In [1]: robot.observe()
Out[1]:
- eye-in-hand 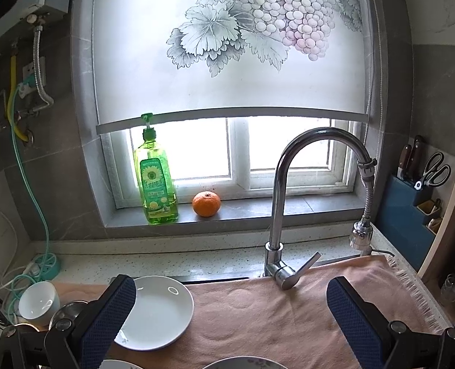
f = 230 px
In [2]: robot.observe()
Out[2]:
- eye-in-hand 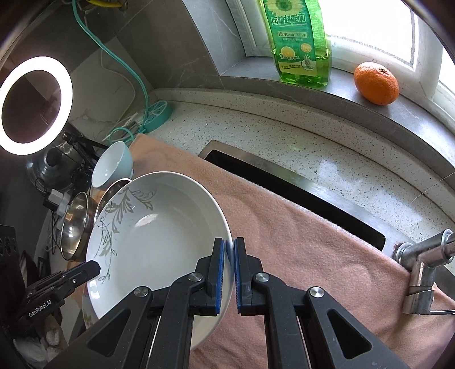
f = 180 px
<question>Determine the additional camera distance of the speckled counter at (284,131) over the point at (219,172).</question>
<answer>4.4cm</answer>
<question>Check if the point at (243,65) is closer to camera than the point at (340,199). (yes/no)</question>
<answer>no</answer>
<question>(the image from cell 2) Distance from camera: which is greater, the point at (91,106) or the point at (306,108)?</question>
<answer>the point at (91,106)</answer>
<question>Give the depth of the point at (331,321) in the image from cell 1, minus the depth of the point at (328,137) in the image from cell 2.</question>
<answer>6.9cm</answer>
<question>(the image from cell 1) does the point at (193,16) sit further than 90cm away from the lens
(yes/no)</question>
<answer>no</answer>
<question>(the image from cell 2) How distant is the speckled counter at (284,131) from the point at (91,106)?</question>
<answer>57.1cm</answer>
